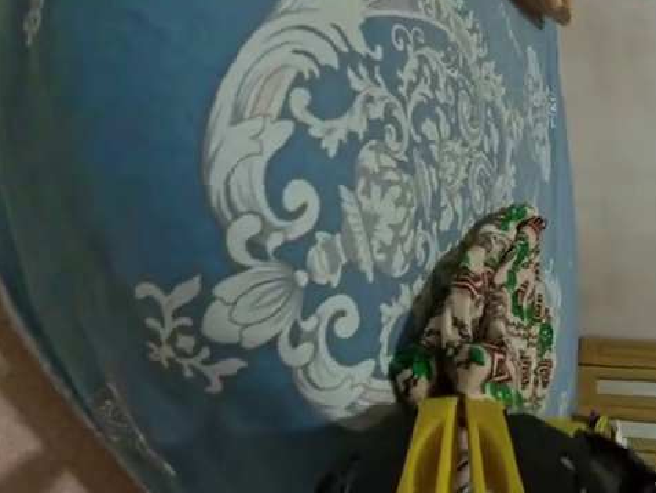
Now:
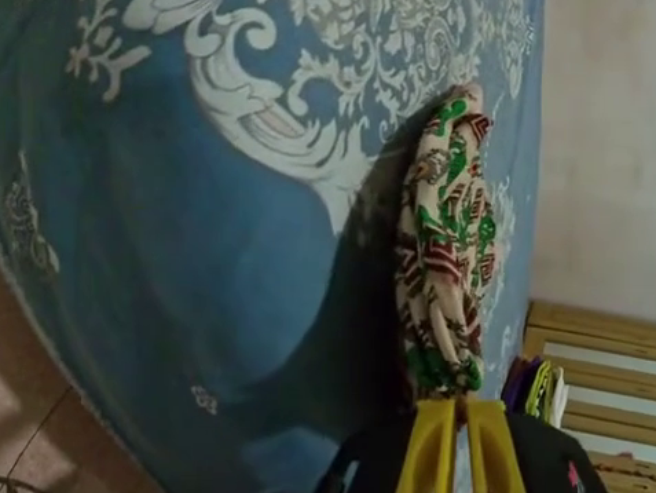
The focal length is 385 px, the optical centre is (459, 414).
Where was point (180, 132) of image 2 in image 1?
[294, 424]
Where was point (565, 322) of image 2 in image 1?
[615, 357]
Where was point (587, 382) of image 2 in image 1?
[643, 416]
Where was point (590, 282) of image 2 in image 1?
[635, 314]
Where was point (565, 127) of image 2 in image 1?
[591, 164]
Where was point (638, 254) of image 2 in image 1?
out of view
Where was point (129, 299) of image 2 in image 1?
out of view
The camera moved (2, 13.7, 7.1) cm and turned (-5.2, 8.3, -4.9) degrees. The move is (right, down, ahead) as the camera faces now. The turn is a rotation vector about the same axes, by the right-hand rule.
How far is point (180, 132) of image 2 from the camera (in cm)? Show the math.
Match in image 1: (294, 424)
Lens distortion: too large to triangulate
Estimated depth ~ 15.1 cm
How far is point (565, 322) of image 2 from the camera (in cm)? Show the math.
Match in image 1: (615, 357)
Lens distortion: too large to triangulate
Estimated depth ~ 413.6 cm
